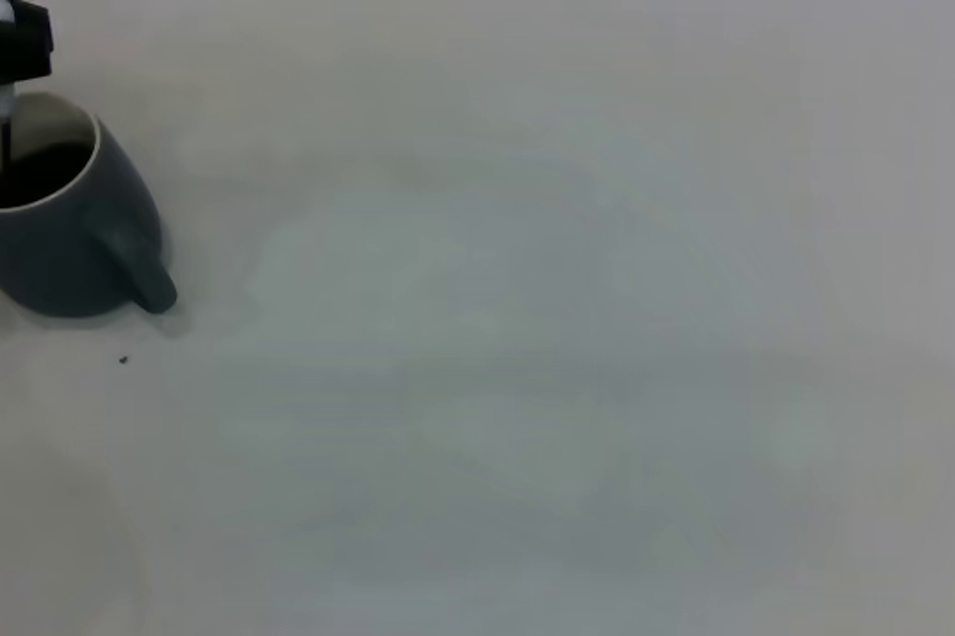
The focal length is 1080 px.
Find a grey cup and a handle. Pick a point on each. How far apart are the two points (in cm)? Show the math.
Grey cup: at (73, 253), depth ≈ 56.1 cm
Handle: at (152, 289), depth ≈ 57.9 cm
Offset across the image ≈ 3.8 cm
Depth offset = 57.9 - 56.1 = 1.8 cm
Distance = sqrt(offset across the image^2 + depth offset^2) = sqrt(3.8^2 + 1.8^2) = 4.2 cm
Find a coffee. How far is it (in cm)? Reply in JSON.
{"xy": [41, 173], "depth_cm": 61.1}
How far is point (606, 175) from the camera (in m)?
0.629
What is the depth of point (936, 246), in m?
0.589
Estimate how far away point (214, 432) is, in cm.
56.0
